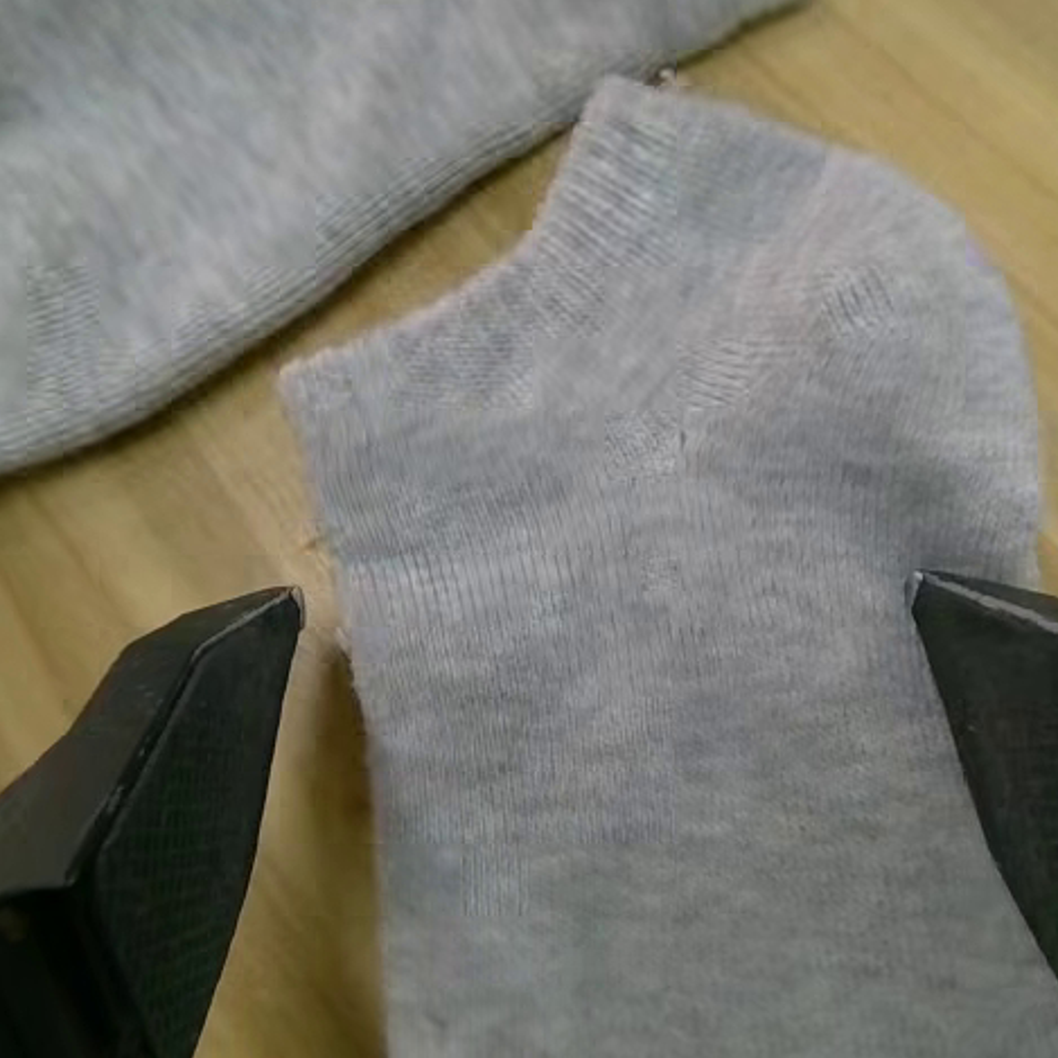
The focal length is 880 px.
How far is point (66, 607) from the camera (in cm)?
12.3
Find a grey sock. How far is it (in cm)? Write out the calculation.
Location: (639, 486)
Edges: (347, 613), (1032, 553)
Size in pixels = √((1032 - 347)² + (613 - 553)²) = 688 px
True size ≈ 8.1 cm
Depth = focal length · true size / size in pixels = 880 · 8.1 / 688 = 10.4 cm
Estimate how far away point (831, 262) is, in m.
0.111
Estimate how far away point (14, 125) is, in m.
0.128
